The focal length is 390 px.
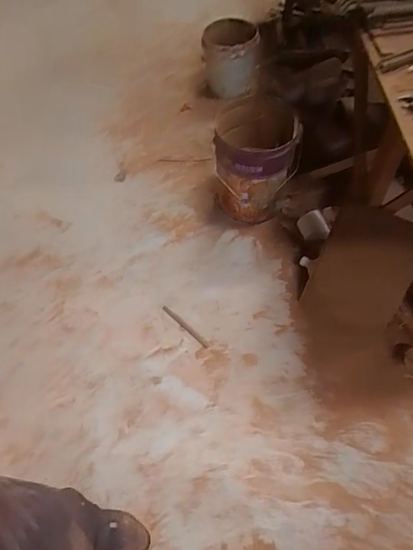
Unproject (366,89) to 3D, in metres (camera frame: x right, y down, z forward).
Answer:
(0.560, -0.652, 1.386)

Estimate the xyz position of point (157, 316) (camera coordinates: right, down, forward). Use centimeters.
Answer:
(-16.9, 14.4, 136.1)

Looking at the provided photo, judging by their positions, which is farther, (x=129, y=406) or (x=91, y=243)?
(x=91, y=243)

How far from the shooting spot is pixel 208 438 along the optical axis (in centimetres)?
116.4

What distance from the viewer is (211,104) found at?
1.743 metres

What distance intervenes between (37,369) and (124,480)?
45.1 centimetres

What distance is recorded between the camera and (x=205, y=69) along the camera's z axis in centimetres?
185.3

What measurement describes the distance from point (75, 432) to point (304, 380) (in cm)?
71.1

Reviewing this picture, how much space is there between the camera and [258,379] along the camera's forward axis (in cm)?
124.7

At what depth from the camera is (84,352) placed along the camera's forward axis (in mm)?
1299

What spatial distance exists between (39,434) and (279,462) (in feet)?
2.307

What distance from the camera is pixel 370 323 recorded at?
50.46 inches

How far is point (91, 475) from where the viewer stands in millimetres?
1121

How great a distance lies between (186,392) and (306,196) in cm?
93.1

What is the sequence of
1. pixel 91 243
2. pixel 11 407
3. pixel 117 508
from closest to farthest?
pixel 117 508
pixel 11 407
pixel 91 243

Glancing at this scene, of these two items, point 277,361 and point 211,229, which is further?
point 211,229

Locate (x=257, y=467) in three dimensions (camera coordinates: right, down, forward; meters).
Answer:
(0.143, 0.545, 1.115)

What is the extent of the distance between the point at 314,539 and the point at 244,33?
196.3 centimetres

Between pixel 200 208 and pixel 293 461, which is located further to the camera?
pixel 200 208

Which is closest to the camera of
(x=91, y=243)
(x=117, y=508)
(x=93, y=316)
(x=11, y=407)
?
(x=117, y=508)

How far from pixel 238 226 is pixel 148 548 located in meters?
1.075

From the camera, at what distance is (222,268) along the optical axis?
1452 millimetres

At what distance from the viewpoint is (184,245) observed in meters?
1.501
